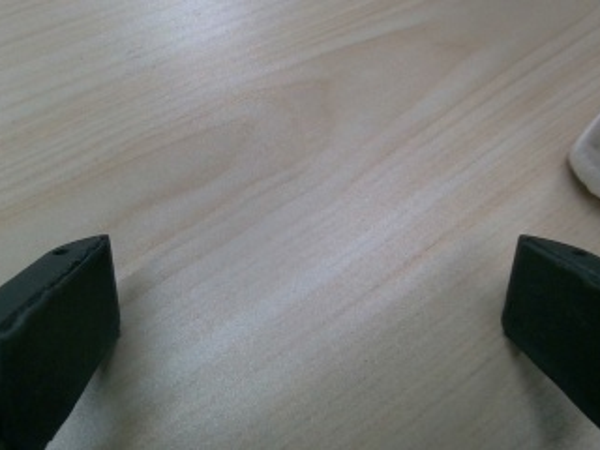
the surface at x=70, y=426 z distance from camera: 8.4 cm
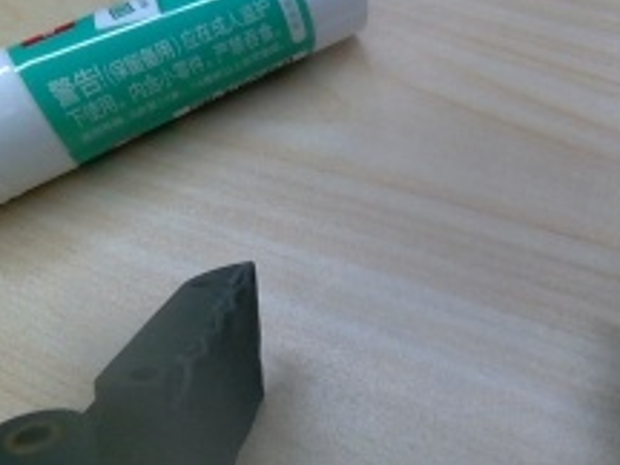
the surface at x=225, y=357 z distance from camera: 7.8 cm
